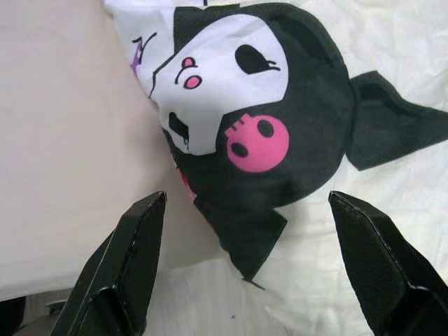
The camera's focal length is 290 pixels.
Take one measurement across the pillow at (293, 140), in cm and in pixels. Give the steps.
Actual size ~ 14.2 cm
Edges: (188, 189), (398, 93)
Size in pixels = sqrt((398 - 188)**2 + (189 - 93)**2) = 231 px
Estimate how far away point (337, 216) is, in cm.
10.7
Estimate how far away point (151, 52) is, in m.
0.17
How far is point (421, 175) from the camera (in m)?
0.17
